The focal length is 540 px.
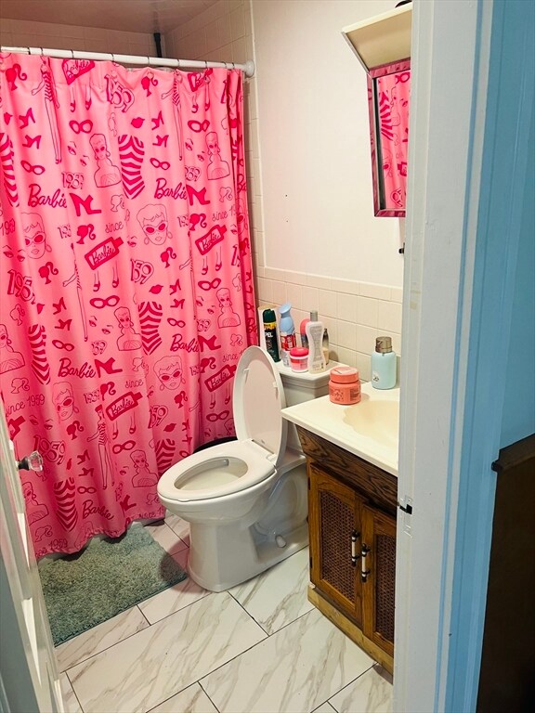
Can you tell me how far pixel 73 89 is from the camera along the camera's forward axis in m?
1.95

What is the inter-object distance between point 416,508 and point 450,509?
0.25 ft

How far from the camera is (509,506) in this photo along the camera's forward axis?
104 cm

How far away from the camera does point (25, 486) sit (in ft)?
7.00

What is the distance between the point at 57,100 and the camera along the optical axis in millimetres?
1927

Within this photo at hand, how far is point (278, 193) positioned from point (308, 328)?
69 cm

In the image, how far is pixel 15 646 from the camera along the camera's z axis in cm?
57

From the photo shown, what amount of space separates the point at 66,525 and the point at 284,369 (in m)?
1.12

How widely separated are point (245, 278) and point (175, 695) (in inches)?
65.8

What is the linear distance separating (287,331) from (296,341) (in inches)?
2.7

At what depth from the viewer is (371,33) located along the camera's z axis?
5.19 feet

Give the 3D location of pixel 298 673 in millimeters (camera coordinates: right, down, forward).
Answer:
(98, 1000, 1692)

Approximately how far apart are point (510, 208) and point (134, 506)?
2084 millimetres

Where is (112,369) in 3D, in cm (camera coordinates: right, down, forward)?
(-64, 5, 224)

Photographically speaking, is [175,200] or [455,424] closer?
[455,424]

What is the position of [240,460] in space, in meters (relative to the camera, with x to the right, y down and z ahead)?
(-0.11, 0.42, 2.20)

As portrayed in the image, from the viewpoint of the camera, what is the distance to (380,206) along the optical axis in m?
1.81

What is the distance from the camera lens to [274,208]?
238 cm

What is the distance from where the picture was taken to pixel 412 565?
1.07 metres

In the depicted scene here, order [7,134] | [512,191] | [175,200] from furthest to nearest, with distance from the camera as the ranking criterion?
[175,200] > [7,134] > [512,191]

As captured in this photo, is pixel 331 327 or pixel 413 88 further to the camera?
pixel 331 327

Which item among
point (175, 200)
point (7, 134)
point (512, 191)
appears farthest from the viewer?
point (175, 200)
